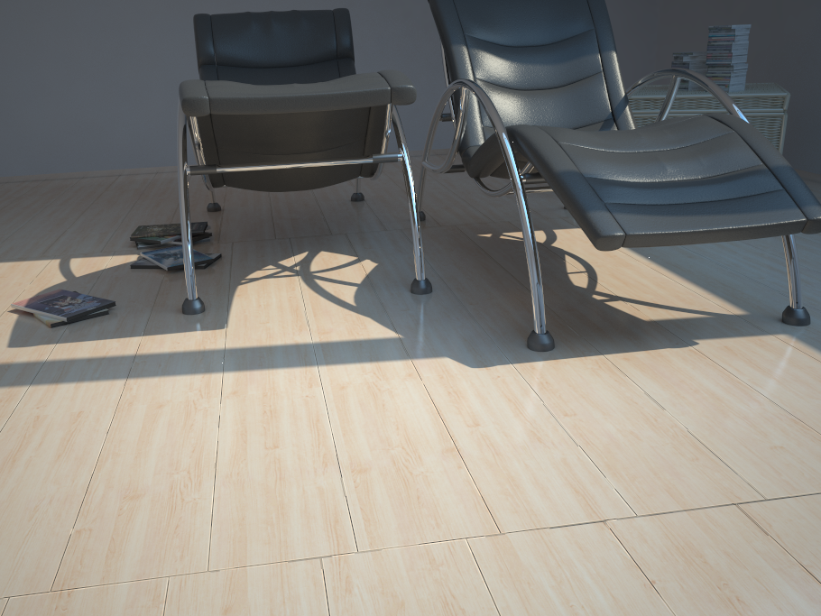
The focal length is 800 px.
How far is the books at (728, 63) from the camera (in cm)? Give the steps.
Edge pixels: (734, 24), (729, 93)
Actual size ≈ 32.5 cm
Size in pixels = √((734 - 729)² + (93 - 24)²) = 69 px
Distance from the camera = focal length · actual size / size in pixels = 800 · 32.5 / 69 = 376.8 cm
